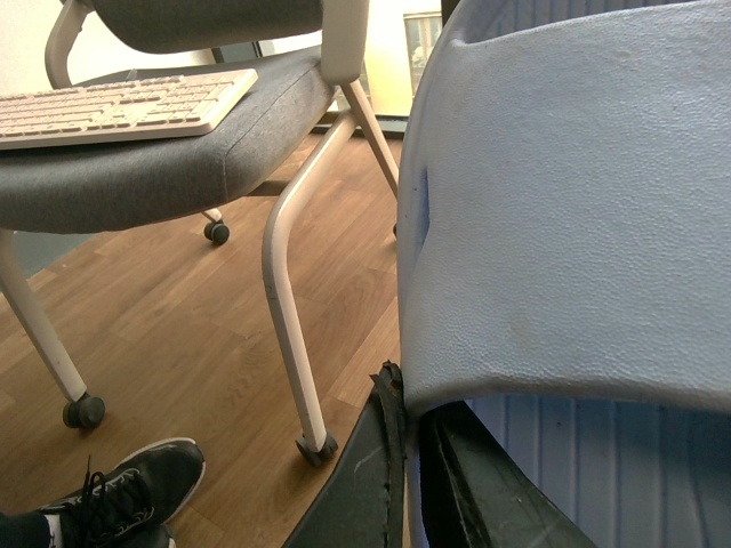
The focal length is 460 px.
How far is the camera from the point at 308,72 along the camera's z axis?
0.554 meters

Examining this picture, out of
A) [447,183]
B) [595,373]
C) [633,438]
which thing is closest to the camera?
[595,373]

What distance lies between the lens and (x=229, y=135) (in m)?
0.434

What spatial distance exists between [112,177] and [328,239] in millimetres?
661

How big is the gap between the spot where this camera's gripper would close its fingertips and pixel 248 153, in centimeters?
37.7

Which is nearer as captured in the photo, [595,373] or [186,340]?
[595,373]

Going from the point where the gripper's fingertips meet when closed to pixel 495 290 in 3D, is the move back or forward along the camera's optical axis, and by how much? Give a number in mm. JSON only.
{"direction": "back", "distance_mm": 30}

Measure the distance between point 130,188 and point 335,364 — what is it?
44.6 centimetres

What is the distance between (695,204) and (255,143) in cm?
42.4

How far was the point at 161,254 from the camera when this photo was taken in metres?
1.187

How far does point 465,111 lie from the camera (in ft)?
0.300

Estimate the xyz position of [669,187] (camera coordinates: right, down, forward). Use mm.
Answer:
(44, -13, 65)

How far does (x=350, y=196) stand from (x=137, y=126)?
763mm

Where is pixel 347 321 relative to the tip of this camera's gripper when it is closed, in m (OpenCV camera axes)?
(-0.040, 0.055, 0.744)

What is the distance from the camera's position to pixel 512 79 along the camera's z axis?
0.086 meters

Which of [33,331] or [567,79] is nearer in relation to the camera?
[567,79]

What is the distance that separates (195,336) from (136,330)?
0.508ft

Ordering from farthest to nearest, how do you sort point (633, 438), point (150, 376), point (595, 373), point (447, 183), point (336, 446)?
1. point (150, 376)
2. point (336, 446)
3. point (633, 438)
4. point (447, 183)
5. point (595, 373)

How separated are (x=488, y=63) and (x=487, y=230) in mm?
40

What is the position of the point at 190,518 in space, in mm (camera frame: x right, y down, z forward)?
(-245, 335, 633)

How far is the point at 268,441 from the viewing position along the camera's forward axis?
0.699 m

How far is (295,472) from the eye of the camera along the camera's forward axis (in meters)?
0.654

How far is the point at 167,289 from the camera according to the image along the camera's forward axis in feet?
3.486

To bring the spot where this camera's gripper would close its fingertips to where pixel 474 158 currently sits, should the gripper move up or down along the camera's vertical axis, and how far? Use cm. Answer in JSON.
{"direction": "up", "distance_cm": 4.4}

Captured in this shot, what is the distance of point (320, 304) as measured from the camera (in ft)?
2.931

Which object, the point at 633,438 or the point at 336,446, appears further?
the point at 336,446

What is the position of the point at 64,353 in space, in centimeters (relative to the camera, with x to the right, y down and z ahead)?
(-48.6, 11.9, 73.1)
